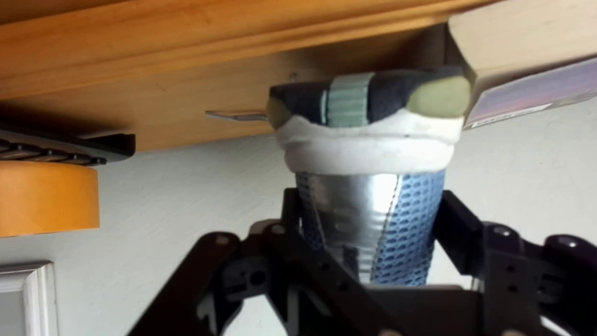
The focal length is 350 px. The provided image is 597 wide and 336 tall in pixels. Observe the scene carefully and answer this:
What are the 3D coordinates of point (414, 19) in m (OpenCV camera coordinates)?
(0.053, -0.067, 0.158)

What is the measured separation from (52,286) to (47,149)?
308mm

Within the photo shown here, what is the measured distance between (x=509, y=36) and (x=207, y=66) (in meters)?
0.136

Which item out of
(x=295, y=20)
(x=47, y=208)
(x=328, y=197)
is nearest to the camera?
(x=328, y=197)

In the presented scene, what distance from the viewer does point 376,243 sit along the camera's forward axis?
13.6 cm

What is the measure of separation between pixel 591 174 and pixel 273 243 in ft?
1.410

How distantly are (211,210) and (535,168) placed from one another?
37.9 centimetres

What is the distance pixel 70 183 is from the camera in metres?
0.253

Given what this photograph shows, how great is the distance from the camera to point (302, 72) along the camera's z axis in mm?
196

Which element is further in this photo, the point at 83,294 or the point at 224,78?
the point at 83,294

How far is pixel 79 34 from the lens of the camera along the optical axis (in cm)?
16.6

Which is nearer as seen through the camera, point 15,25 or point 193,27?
point 193,27

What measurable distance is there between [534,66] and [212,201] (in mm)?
360

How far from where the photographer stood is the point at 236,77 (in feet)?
0.638

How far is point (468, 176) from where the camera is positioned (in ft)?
1.309

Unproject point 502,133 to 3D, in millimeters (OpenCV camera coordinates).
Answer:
(231, -39, 396)

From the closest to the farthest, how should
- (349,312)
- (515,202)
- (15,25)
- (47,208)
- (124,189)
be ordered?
(349,312), (15,25), (47,208), (515,202), (124,189)

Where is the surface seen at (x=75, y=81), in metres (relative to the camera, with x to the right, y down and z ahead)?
(-0.112, -0.043, 0.176)

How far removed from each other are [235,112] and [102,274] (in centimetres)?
31.6

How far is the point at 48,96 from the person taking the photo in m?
0.186

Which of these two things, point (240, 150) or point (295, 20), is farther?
point (240, 150)

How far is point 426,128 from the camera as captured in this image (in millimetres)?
121

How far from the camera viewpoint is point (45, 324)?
42.9 cm
